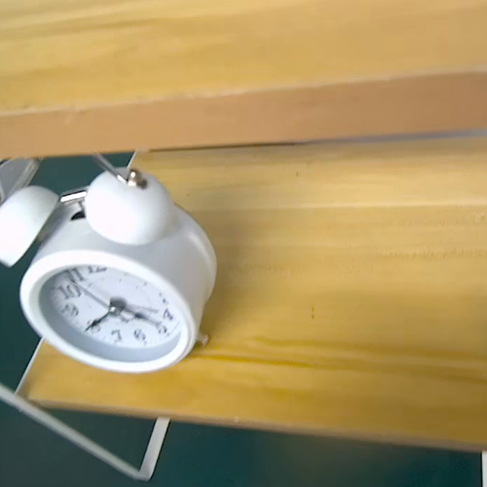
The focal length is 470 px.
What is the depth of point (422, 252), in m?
0.275
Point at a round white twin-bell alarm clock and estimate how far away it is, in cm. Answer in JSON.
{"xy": [118, 281], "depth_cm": 21.8}
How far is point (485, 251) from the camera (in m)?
0.267
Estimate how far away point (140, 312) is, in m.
0.231
